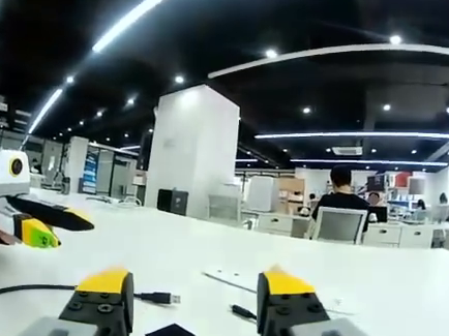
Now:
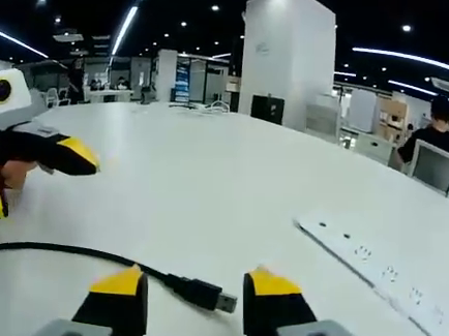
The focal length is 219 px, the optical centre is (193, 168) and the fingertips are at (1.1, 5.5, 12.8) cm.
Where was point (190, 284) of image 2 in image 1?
[150, 294]
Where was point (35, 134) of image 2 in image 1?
[40, 203]
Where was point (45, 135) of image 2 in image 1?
[48, 205]
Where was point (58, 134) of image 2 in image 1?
[58, 205]
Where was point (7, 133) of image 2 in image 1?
[16, 199]
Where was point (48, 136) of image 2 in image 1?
[51, 206]
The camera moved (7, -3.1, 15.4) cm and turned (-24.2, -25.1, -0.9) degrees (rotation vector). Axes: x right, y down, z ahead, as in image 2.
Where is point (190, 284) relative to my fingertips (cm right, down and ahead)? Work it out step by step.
In image 1: (150, 294)
Lens distortion: too large to triangulate
Depth by eye ~ 13.0 cm
Right of the camera ~ -0.2 cm
Down from the camera ~ 7.7 cm
From the fingertips = (right, down, depth) - fingertips = (-0.2, 7.7, 13.0) - (1.1, 5.5, 12.8) = (-1.3, 2.2, 0.2) cm
Between the fingers? no
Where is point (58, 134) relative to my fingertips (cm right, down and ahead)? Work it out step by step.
In image 1: (58, 205)
Lens distortion: significant, but it mostly cancels in the depth
With the camera's turn undone = (58, 205) rotated by (24.2, 25.1, 0.9) degrees = (168, 110)
Parallax in x = 168 - 58 = 110 px
Pixels from centre = 168 - 193 = -25 px
Depth = (focal length * move right - pixels from centre * move ahead) / parallax = (219 * 7 - (-25) * 15.4) / 110 = (1533 - (-385)) / 110 = 1918 / 110 = 17.4 cm
Right of the camera ~ -12.6 cm
Down from the camera ~ -3.1 cm
From the fingertips = (right, down, depth) - fingertips = (-12.6, -3.1, 17.4) - (1.1, 5.5, 12.8) = (-13.7, -8.6, 4.6) cm
Between the fingers? no
